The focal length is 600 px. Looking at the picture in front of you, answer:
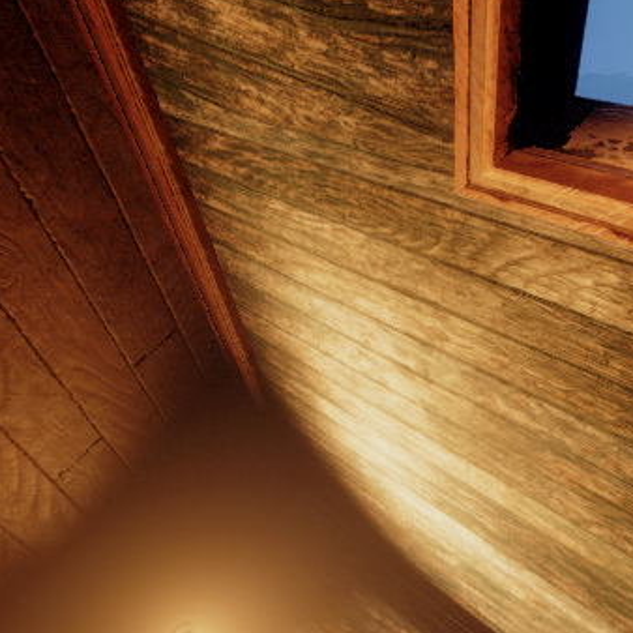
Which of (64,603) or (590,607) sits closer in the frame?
(590,607)

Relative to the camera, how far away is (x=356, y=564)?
12.8 ft

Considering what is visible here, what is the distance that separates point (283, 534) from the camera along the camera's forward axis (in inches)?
164

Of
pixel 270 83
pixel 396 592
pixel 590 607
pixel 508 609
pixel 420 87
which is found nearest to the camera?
pixel 420 87

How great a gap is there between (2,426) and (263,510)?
2158 millimetres

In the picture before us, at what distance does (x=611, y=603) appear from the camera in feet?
7.63

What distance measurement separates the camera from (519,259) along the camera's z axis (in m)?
1.62

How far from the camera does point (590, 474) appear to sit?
1937 millimetres

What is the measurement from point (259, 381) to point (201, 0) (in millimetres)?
2107

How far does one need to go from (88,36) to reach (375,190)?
1.29m

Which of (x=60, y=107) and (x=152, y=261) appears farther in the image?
(x=152, y=261)

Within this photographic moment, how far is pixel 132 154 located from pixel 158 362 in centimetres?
107

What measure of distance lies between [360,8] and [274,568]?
11.6 ft

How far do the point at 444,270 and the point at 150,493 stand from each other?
8.14 ft

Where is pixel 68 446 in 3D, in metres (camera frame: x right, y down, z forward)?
(-1.27, 0.67, 2.94)

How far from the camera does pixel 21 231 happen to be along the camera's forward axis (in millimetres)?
2416

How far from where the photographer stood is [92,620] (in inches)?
139

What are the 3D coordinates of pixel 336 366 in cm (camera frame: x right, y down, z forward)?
(9, 24, 277)

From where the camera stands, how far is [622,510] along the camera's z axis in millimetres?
1929

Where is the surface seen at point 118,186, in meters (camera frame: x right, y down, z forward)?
(-0.86, -0.55, 2.67)

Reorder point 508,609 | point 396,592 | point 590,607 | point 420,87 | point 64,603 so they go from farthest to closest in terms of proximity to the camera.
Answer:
point 396,592, point 64,603, point 508,609, point 590,607, point 420,87

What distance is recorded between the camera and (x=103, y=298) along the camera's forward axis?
280 cm

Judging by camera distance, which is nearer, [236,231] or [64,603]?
[236,231]
